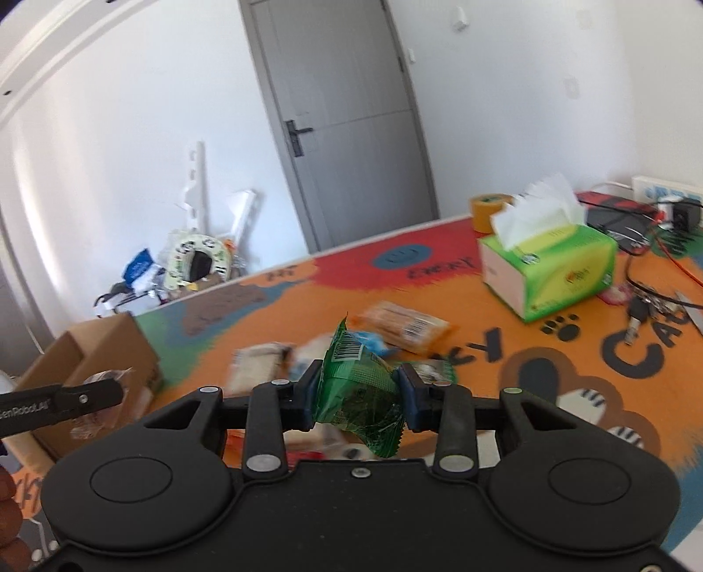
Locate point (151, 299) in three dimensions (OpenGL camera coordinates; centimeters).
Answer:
(-134.4, -5.1, -179.9)

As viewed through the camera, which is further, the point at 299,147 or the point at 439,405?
the point at 299,147

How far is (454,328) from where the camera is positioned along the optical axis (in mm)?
293

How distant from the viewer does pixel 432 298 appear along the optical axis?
0.377 metres

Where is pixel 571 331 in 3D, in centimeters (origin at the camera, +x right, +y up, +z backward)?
(19.6, -3.7, -26.1)

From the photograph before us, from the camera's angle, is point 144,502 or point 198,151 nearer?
point 144,502

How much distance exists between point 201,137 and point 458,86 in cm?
143.4

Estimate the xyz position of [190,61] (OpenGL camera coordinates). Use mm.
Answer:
(-1016, 1368, -1405)

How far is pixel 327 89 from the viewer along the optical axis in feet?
5.345

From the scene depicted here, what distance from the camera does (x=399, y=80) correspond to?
165.2 cm

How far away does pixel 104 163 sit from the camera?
1.546 m

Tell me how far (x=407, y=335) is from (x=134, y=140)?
2.152 meters

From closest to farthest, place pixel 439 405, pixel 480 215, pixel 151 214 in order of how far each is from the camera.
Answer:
pixel 439 405 → pixel 480 215 → pixel 151 214

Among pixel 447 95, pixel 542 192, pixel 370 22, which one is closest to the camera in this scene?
pixel 542 192

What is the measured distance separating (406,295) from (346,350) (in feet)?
0.907

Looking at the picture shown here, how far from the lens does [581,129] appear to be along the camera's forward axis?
0.612 metres

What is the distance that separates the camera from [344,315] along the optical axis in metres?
0.393

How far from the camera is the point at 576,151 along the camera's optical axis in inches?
26.16

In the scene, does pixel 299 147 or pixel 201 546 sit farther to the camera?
pixel 299 147

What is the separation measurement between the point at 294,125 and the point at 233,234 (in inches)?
28.46

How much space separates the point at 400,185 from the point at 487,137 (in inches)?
33.84

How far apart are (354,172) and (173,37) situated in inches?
58.92

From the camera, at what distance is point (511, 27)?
657 mm
